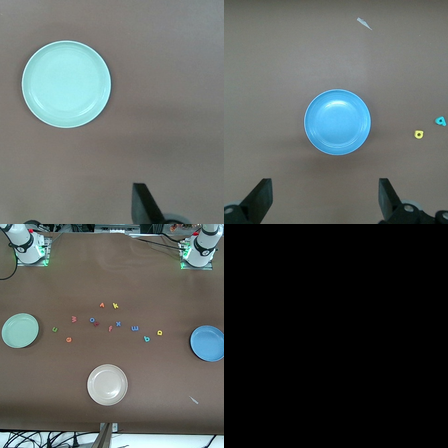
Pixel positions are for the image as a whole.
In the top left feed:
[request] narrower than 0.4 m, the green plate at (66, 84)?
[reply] yes
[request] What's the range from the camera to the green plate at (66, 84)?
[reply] approx. 59.7 cm
